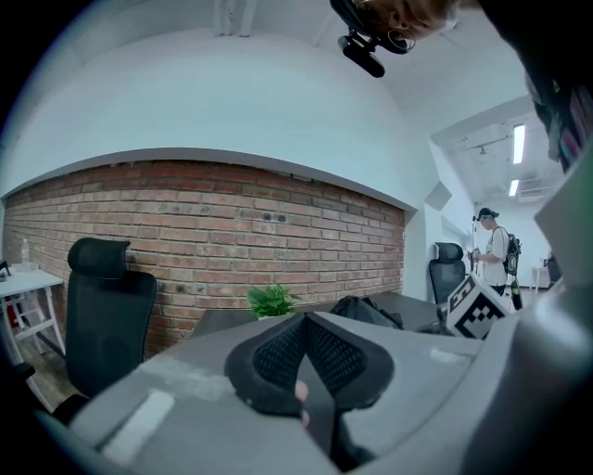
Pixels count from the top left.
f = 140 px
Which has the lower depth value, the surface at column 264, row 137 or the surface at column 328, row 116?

The surface at column 264, row 137.

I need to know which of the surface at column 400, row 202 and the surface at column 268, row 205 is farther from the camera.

The surface at column 400, row 202.

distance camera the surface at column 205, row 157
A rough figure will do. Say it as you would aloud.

Forty-eight centimetres.

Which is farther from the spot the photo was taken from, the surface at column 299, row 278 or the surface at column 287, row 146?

The surface at column 299, row 278.

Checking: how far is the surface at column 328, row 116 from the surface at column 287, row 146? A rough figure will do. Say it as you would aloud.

Thirty-six centimetres.

